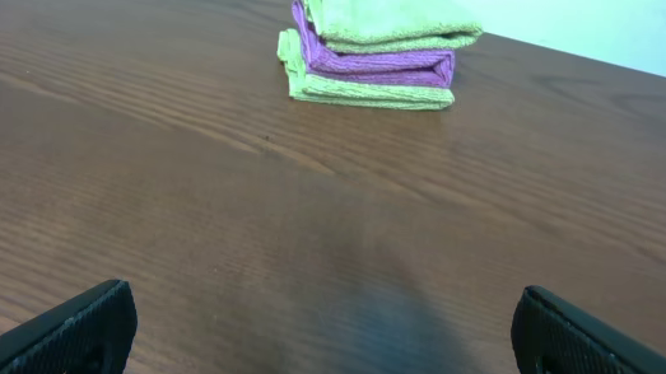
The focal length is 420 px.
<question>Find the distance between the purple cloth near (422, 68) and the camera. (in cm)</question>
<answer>38</answer>
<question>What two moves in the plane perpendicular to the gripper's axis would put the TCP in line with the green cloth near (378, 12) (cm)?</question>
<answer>5 right / 3 up</answer>
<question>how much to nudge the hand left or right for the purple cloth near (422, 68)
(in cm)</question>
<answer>9 right</answer>
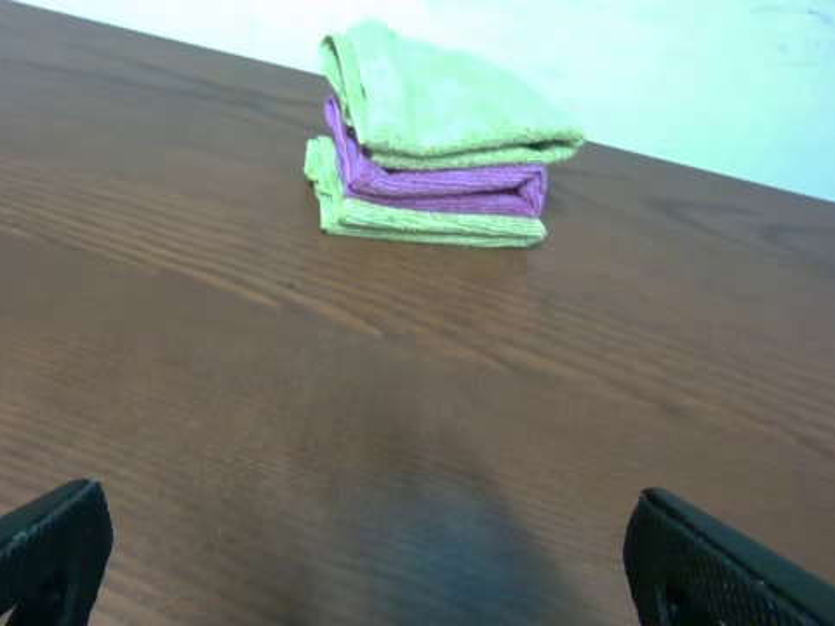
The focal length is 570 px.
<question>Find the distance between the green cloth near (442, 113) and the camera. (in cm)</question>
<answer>35</answer>
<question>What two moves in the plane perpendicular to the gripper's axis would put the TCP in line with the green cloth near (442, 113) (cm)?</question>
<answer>5 right / 3 up</answer>
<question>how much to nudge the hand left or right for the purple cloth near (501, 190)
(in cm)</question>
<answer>9 right</answer>
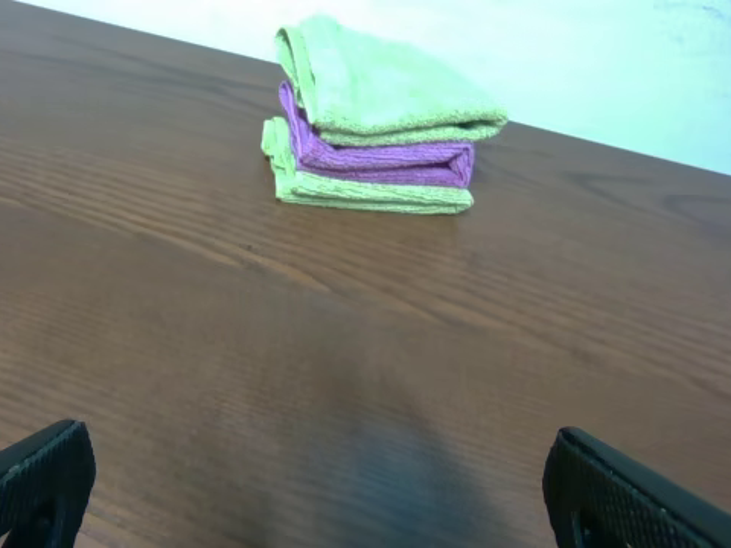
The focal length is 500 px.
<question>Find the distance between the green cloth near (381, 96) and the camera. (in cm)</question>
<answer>35</answer>
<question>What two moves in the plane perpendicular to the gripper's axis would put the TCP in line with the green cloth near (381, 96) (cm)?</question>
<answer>5 right / 3 up</answer>
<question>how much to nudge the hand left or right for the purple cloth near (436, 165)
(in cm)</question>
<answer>9 right</answer>
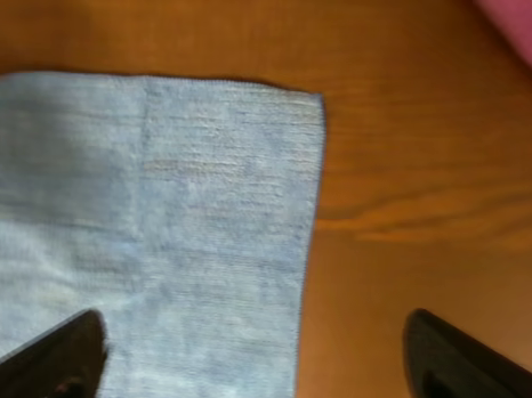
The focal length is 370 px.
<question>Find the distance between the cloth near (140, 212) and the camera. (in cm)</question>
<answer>32</answer>
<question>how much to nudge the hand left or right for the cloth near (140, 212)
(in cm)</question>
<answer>10 left</answer>
